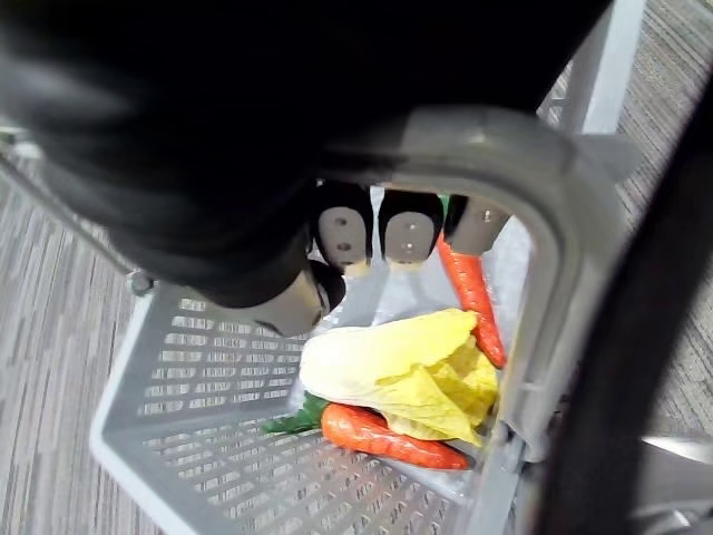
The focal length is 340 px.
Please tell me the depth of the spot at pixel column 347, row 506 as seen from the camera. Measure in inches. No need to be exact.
It's about 10 in away.
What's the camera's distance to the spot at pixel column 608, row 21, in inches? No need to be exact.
Roughly 6 in.
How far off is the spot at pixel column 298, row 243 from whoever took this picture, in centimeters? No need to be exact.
I'd say 9 cm.
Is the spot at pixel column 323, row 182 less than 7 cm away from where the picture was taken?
No.
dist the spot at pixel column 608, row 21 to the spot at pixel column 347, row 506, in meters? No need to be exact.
I get 0.33 m.
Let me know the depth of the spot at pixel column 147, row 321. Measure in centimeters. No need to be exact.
25 cm, roughly.
